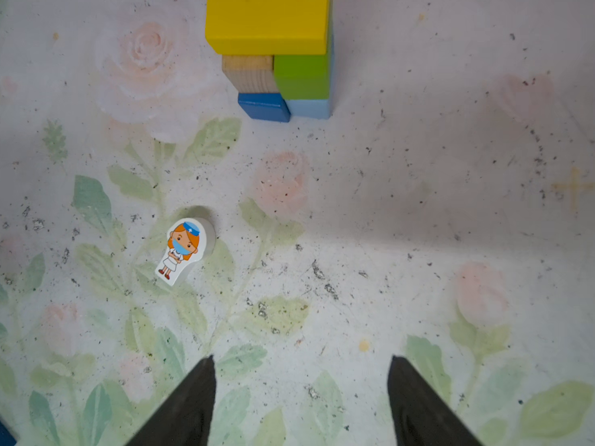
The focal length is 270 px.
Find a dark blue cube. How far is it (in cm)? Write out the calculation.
Pixel: (262, 106)
Edge pixels: (241, 107), (287, 107)
Span in pixels = 287 - 241 = 46 px
True span ~ 3.1 cm
Depth = focal length * true span / span in pixels = 270 * 3.1 / 46 = 18.2 cm
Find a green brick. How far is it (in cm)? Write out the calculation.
Pixel: (303, 72)
Edge pixels: (274, 62), (331, 62)
Span in pixels = 331 - 274 = 57 px
True span ~ 3.1 cm
Depth = focal length * true span / span in pixels = 270 * 3.1 / 57 = 14.7 cm
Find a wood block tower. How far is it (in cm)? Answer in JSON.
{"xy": [268, 19], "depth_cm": 13.0}
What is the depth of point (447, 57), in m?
0.190
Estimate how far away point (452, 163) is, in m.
0.190
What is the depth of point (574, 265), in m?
0.180
